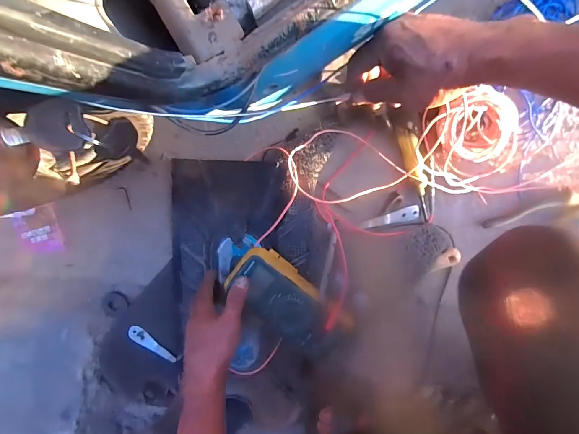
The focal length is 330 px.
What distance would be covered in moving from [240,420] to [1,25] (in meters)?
0.660

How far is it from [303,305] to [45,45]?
1.329 feet

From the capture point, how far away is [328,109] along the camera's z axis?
50.1 centimetres

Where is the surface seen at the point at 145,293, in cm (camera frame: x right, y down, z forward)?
(-27.1, 14.4, 62.0)

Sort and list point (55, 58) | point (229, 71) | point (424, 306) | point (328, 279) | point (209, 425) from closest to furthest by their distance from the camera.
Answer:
point (55, 58), point (229, 71), point (209, 425), point (328, 279), point (424, 306)

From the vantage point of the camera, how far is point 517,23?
0.793ft

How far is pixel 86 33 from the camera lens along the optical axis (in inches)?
6.29

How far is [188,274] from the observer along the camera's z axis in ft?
1.867

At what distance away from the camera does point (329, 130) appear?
1.668 ft

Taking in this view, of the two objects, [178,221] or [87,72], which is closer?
[87,72]

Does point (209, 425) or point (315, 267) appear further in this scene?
point (315, 267)

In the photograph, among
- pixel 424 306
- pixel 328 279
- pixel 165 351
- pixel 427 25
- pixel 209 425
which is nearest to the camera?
pixel 427 25

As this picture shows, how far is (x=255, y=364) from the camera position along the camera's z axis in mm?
553

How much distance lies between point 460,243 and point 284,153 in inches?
12.20

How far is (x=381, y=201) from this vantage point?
50.7cm

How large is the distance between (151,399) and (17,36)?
27.33 inches

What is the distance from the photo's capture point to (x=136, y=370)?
0.643 metres

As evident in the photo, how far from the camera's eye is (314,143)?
1.667 ft

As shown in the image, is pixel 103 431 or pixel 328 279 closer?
pixel 328 279

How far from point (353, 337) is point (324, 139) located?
1.046 feet

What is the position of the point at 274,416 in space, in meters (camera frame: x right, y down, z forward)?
(-0.025, 0.344, 0.563)

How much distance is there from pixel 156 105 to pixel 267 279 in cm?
29.8

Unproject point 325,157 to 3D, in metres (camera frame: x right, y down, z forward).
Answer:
(0.058, -0.094, 0.512)
